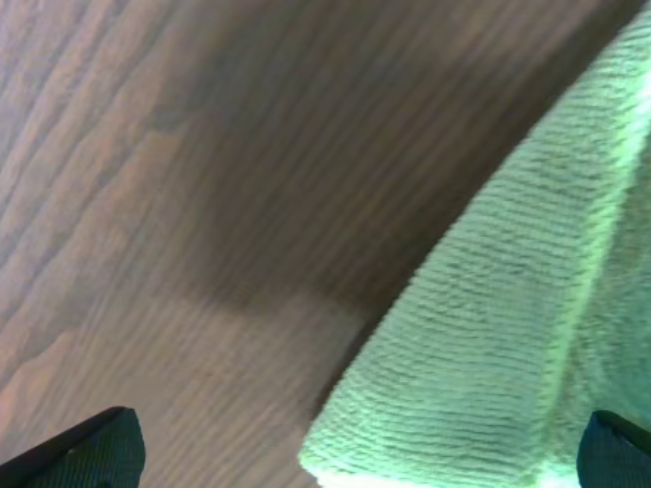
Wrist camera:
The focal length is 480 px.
Q: Which direction, up or down in its own view, must the hand go to point right at the cloth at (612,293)? Answer in JSON.
A: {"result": "up"}
Q: How far forward must the end effector still travel before its fingertips come level with the cloth? Use m. Answer in JSON.
A: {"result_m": 0.014}
Q: The cloth sideways from the fingers: how far? Use m. Answer in JSON. Count right as positive.
A: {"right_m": 0.053}
